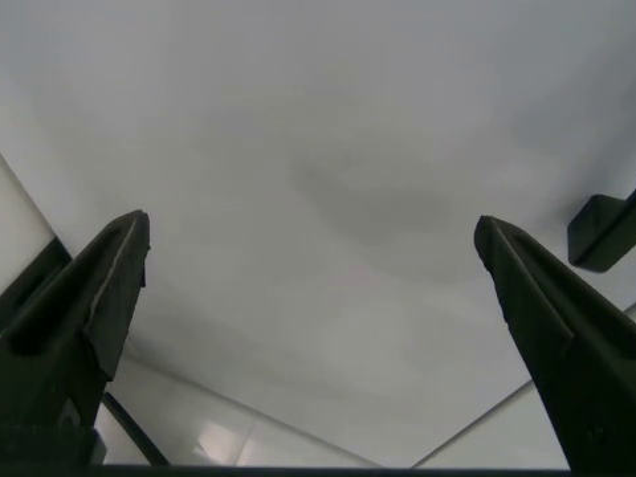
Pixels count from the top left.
measured depth of the spot at pixel x=257, y=231:
285 mm
depth diff the spot at pixel x=290, y=216 - the spot at pixel x=590, y=380:
177 mm
the spot at pixel x=467, y=261 to the spot at pixel x=451, y=104 depth separation:
65 mm
distance from the spot at pixel x=451, y=104 to the spot at pixel x=141, y=199:
223 mm
closer to camera (the spot at pixel x=141, y=199 vs the spot at pixel x=476, y=178):
the spot at pixel x=476, y=178
